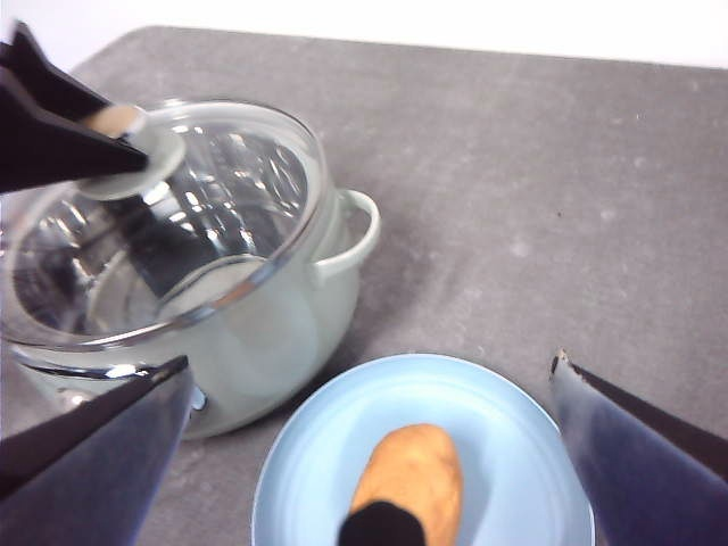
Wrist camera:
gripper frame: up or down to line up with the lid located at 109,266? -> It's down.
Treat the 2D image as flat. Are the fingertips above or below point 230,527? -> The fingertips appear above point 230,527 in the 2D image.
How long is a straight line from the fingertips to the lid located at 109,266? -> 35.4 cm in a straight line.
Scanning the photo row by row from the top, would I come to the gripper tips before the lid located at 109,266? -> No.
